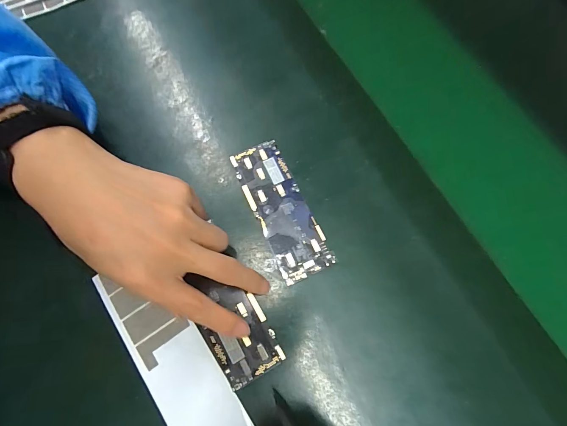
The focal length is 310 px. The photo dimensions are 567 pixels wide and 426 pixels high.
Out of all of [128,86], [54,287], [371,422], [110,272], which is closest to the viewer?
[110,272]

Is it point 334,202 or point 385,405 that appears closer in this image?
point 385,405

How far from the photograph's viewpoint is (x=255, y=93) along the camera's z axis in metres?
0.30

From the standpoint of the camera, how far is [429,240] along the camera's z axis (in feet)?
0.83

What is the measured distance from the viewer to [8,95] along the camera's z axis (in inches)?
7.42

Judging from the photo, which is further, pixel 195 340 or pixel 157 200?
pixel 195 340

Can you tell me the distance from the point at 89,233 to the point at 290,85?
21.8 cm

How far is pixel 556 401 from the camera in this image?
0.713ft

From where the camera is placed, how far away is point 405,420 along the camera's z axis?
0.706ft

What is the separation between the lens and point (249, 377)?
0.22 metres

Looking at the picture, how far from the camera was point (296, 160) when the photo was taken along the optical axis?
277 millimetres

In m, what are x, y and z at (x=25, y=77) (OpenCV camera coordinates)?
(-0.164, -0.086, 0.194)

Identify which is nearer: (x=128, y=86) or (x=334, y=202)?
(x=334, y=202)

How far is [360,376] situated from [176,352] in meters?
0.14

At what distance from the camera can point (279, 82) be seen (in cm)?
30.1

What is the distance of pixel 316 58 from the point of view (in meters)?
0.31

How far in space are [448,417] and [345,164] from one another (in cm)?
20.6

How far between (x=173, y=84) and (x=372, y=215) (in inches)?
9.02

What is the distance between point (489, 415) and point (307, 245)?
174 millimetres

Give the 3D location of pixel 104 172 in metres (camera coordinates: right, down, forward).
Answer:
(-0.108, -0.024, 0.185)

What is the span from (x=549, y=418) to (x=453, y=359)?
0.235ft

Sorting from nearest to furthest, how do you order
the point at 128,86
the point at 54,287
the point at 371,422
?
the point at 371,422 → the point at 54,287 → the point at 128,86

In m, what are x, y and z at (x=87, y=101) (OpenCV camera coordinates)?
(-0.154, -0.087, 0.240)
